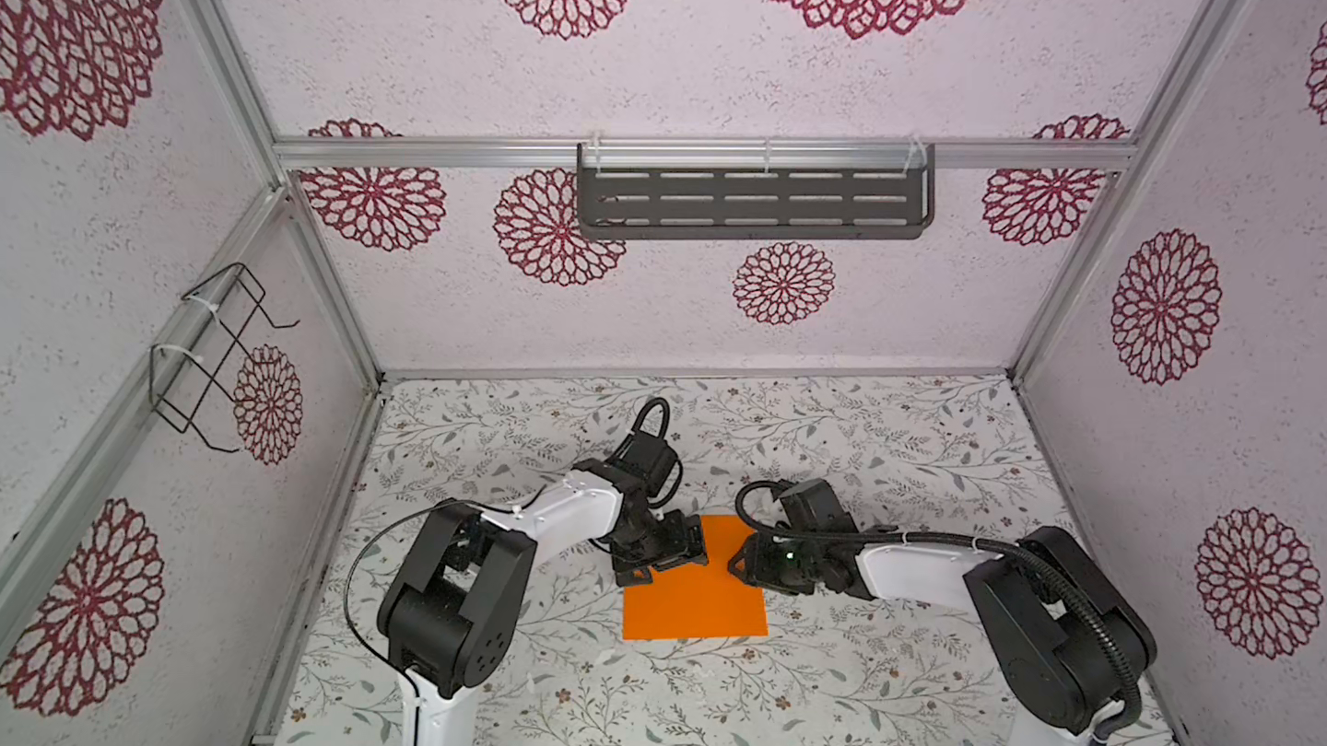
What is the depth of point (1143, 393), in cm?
98.1
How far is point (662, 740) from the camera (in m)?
0.843
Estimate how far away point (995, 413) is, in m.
1.186
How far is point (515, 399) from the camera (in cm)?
121.2
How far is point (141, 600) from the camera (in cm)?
73.7
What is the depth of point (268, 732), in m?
0.863
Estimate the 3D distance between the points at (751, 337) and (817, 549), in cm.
55.8
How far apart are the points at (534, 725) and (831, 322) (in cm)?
80.8
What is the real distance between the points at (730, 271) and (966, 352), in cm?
47.9
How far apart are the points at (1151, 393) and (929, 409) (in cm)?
32.3
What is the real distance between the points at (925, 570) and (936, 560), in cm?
1.9
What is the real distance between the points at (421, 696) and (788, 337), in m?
0.891
